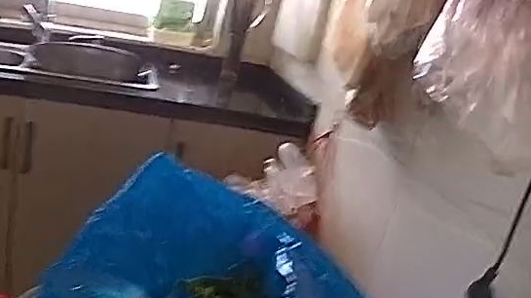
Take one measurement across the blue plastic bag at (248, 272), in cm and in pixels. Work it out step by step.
True size ≈ 40.1 cm
Edges: (65, 249), (357, 287)
Size in pixels = √((357 - 65)² + (287 - 249)²) = 294 px
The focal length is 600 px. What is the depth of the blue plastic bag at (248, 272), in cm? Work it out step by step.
Distance = focal length × true size / size in pixels = 600 × 40.1 / 294 = 81.8 cm
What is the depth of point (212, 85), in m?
1.718
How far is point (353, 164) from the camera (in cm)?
121.8
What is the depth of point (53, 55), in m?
1.502
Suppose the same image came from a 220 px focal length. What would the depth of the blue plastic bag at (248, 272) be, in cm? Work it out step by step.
Distance = focal length × true size / size in pixels = 220 × 40.1 / 294 = 30.0 cm
